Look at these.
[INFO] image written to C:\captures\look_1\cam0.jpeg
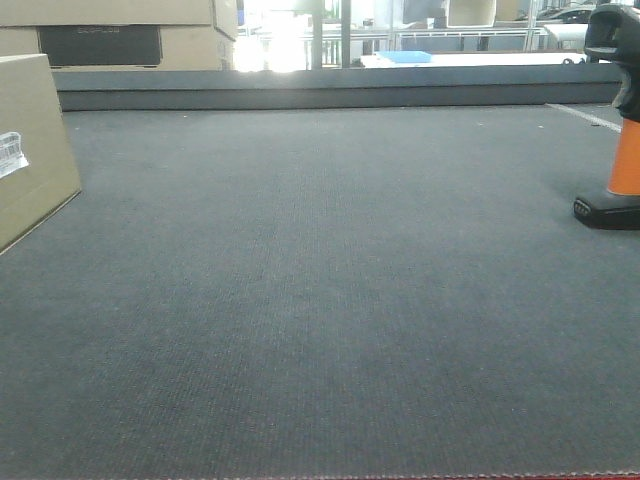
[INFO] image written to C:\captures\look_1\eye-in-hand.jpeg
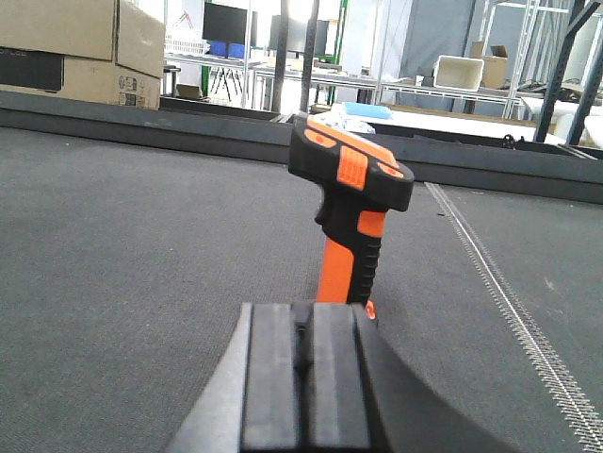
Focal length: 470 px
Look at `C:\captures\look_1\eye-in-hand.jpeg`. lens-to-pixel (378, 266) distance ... 21.9 in.
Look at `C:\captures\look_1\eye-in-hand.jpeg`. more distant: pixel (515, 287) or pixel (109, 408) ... Pixel (515, 287).
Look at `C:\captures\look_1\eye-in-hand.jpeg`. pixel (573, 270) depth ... 23.8 in.
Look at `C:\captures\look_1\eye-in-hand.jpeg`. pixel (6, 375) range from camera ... 12.8 in.
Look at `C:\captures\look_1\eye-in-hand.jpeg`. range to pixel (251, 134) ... 38.4 in.
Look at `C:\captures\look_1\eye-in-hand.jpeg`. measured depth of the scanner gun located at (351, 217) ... 13.7 in.
